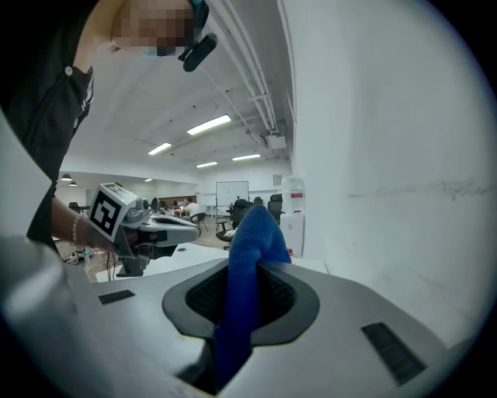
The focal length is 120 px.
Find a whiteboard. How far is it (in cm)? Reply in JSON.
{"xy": [228, 191], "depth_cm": 430.4}
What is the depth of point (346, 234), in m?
0.288
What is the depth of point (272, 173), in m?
4.959
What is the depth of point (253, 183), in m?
5.081
